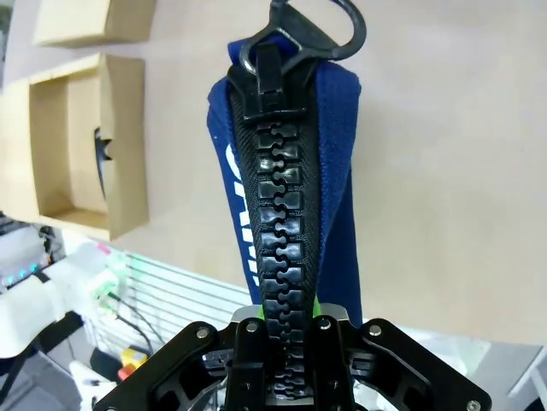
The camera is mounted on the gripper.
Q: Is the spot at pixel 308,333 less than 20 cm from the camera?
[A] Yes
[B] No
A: A
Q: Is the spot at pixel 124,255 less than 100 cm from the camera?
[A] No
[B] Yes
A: B
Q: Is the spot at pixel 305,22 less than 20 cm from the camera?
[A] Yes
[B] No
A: A
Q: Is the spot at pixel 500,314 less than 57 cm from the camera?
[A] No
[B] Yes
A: B
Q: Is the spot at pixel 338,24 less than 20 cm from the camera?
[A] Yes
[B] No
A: B
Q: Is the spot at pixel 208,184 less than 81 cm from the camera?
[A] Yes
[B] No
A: A
